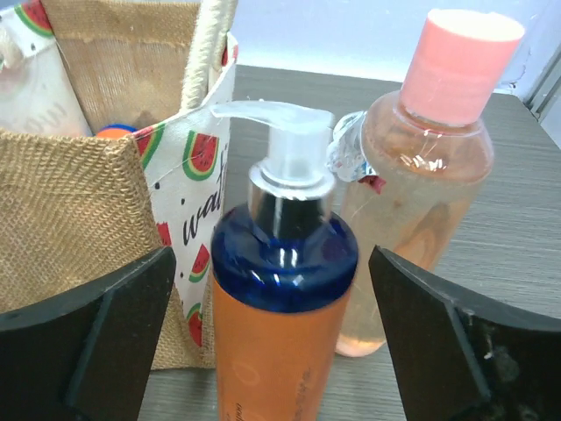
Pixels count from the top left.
[INFO] the orange pump bottle near column 280, row 307 lateral offset: Right 0.4 cm
[INFO] gripper advance to level with the pinkish bottle near column 416, row 203: 0.7 cm
[INFO] hand lateral shift for the pinkish bottle near column 416, row 203: Right 5.7 cm
